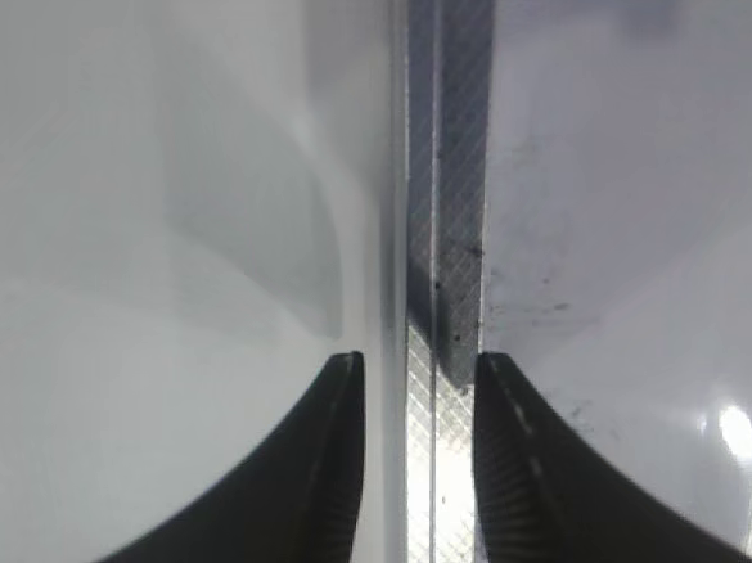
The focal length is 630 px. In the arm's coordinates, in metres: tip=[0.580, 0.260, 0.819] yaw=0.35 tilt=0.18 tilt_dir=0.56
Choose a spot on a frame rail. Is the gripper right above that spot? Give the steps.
Frame rail: pixel (441, 203)
Spot straight below the gripper: (411, 373)
Gap right in the picture: about 0.005 m
Gap up in the picture: about 0.035 m
Picture right, in the arm's axes = (cos(yaw), sin(yaw)) = (cos(0.35), sin(0.35)) = (0.939, 0.343)
Picture up, in the arm's axes = (-sin(yaw), cos(yaw)) = (-0.343, 0.939)
Move = gap right * picture right + gap up * picture up = 0.005 * (0.939, 0.343) + 0.035 * (-0.343, 0.939) = (-0.007, 0.035) m
Target = tip + move = (0.580, 0.260) + (-0.007, 0.035) = (0.573, 0.295) m
Length of the move = sqrt((-0.007)^2 + 0.035^2) = 0.036 m
Lined up (within 0.02 m)? 0.036 >= 0.02, so no
